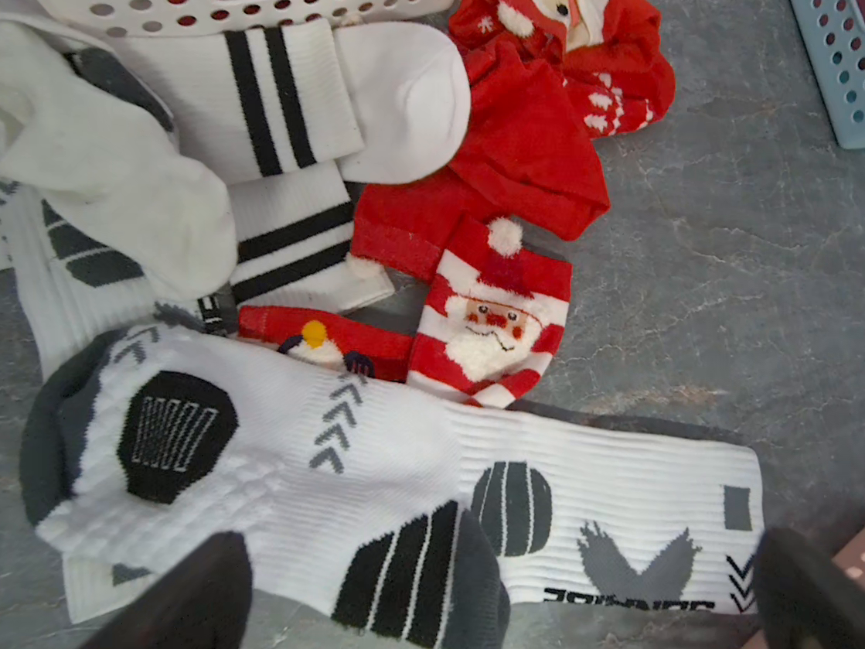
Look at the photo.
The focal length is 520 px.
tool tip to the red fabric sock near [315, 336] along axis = 14 cm
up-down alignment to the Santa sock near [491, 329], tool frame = 6 cm down
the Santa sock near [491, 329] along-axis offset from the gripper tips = 17 cm
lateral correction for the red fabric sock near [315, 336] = Left
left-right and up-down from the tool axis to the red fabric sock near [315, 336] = 8 cm left, then 5 cm down
